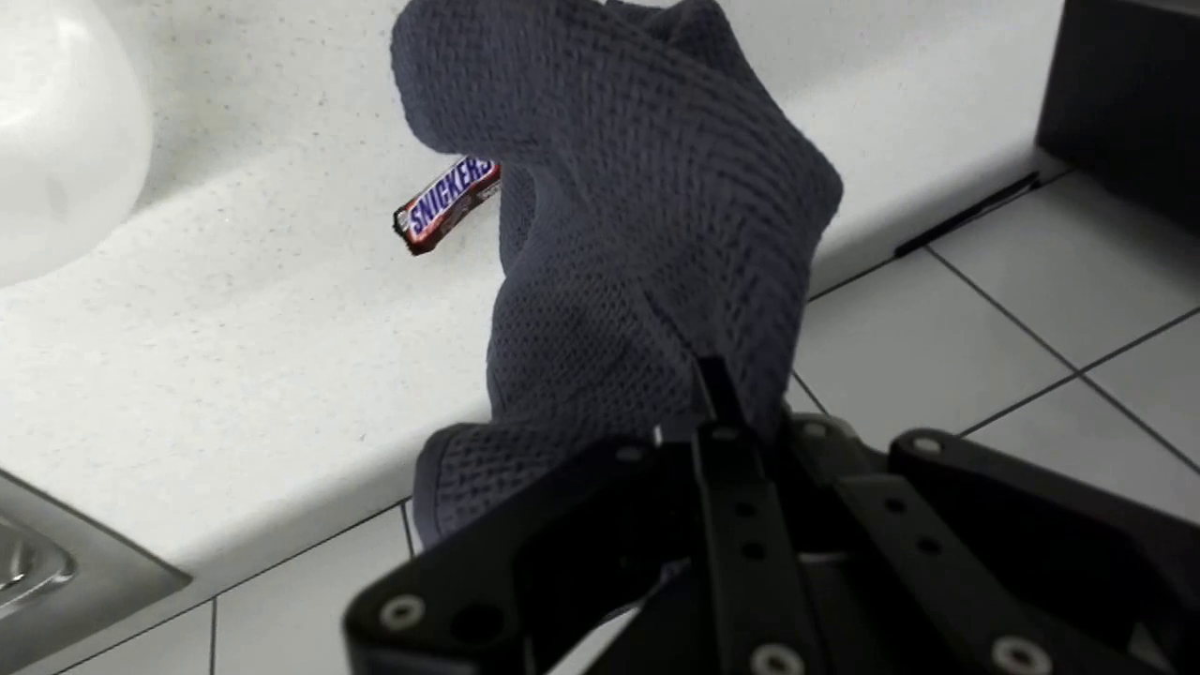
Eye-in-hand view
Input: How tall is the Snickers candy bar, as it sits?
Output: 30 mm.
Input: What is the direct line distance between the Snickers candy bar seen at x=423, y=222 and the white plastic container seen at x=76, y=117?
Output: 192 mm.
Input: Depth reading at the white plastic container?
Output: 365 mm.
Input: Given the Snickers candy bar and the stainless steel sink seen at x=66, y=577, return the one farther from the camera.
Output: The stainless steel sink.
